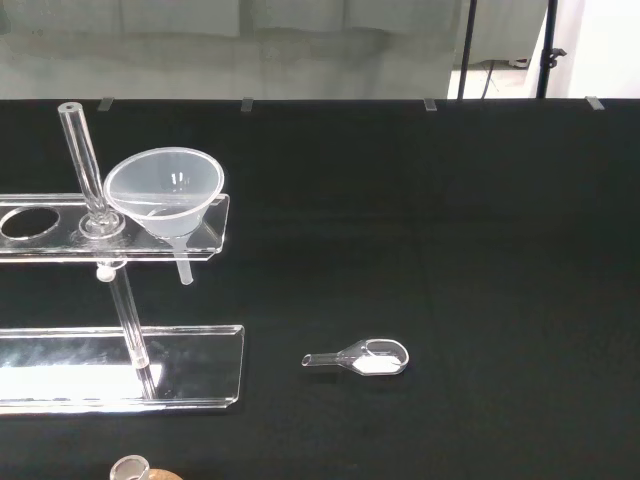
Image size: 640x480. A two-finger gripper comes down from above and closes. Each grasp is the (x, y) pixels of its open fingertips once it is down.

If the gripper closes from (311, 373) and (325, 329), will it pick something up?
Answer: No

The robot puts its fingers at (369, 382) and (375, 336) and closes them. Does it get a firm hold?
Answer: Yes

